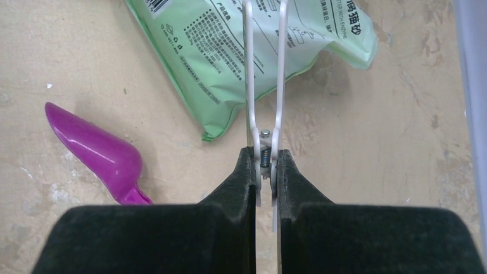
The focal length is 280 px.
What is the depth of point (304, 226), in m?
0.04
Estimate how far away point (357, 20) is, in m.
0.28
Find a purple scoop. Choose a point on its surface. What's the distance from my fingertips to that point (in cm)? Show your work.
Where the fingertips would meet: at (268, 154), depth ≈ 15.0 cm
Purple scoop: at (110, 156), depth ≈ 27.8 cm
Forward = object depth − fingertip depth = 27.8 − 15.0 = 12.8 cm
Right of the fingertips ≈ -16.2 cm
Down from the fingertips ≈ 1.5 cm
Distance = √(forward² + right² + down²) = √(12.8² + (-16.2)² + 1.5²) = 20.7 cm
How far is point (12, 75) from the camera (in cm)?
30.0
